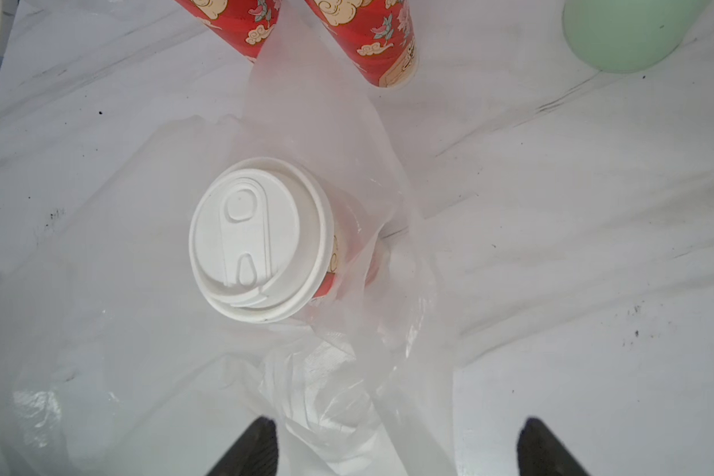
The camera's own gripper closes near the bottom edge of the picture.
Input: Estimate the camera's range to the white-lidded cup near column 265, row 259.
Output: roughly 20.3 cm
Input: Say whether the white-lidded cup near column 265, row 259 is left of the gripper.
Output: yes
